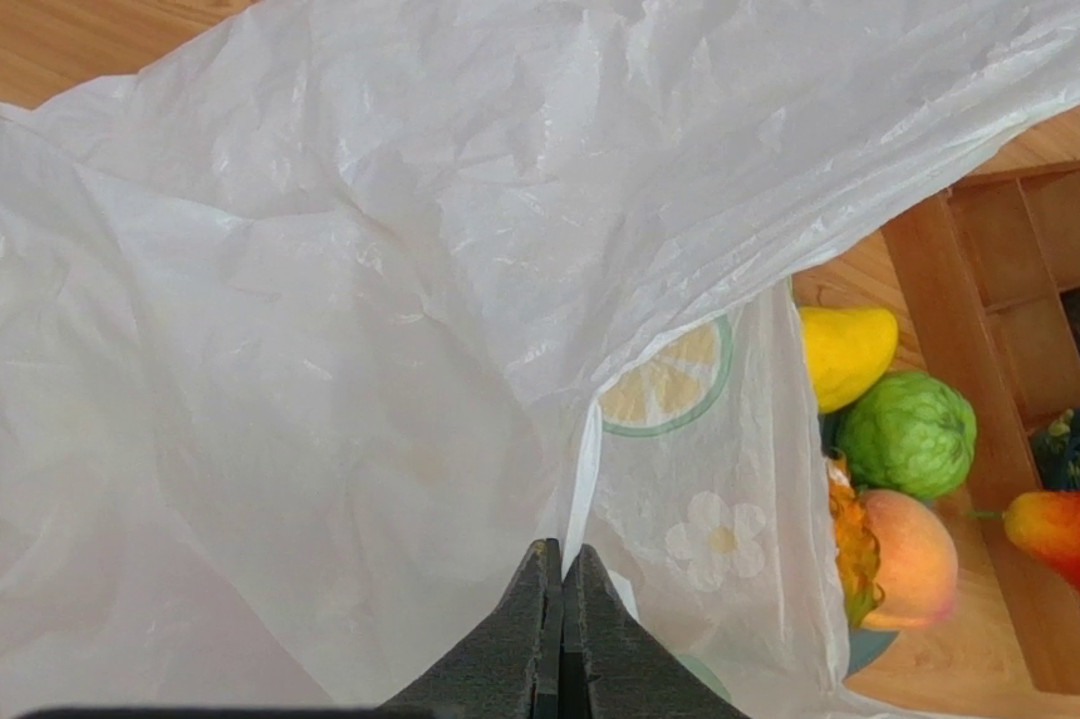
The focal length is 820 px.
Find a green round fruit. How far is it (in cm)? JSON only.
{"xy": [904, 441], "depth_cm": 43.2}
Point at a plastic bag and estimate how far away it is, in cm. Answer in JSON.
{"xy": [285, 280], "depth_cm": 21.8}
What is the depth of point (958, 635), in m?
0.525
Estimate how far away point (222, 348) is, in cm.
22.0
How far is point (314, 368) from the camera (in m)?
0.217
